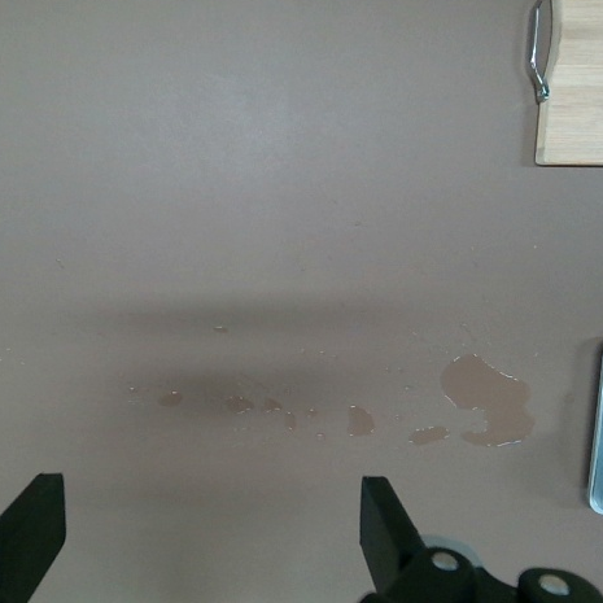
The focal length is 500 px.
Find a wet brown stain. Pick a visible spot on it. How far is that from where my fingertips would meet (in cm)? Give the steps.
Where the fingertips would meet: pixel (214, 487), depth ≈ 16.4 cm
Wet brown stain: pixel (473, 385), depth ≈ 54.7 cm
Ahead = object depth - fingertip depth = 54.7 - 16.4 = 38.3 cm
Right of the fingertips ≈ 25.9 cm
Down from the fingertips ≈ 3.4 cm
Distance = √(ahead² + right² + down²) = √(38.3² + 25.9² + 3.4²) = 46.4 cm
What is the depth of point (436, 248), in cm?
51.9
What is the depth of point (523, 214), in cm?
51.3
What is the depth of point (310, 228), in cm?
51.4
